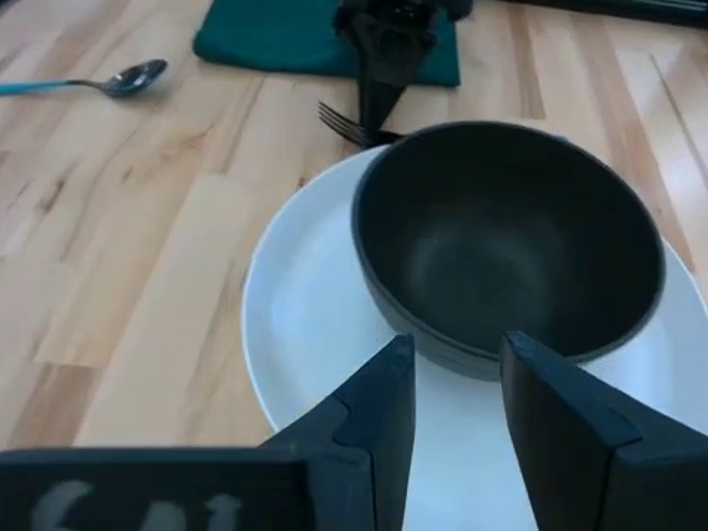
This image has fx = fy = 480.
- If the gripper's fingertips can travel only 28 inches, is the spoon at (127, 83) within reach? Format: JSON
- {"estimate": true}
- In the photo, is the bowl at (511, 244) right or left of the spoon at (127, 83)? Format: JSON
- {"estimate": "right"}
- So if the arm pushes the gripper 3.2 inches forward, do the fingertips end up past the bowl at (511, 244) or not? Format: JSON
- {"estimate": false}
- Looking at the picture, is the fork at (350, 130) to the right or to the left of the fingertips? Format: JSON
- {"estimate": "left"}
